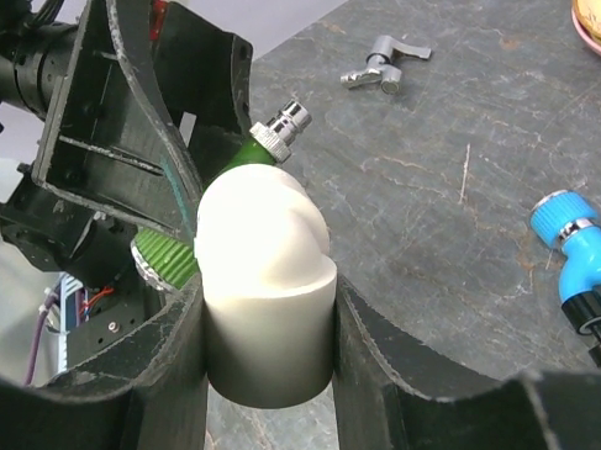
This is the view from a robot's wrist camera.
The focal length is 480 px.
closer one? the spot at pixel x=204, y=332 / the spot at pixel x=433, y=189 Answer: The spot at pixel x=204, y=332.
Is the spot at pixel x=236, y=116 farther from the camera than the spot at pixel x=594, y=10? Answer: No.
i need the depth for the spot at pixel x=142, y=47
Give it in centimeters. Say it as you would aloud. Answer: Nineteen centimetres.
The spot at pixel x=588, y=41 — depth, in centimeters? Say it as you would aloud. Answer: Forty-two centimetres.
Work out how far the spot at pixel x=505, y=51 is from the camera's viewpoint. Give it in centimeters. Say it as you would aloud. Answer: Forty-nine centimetres.
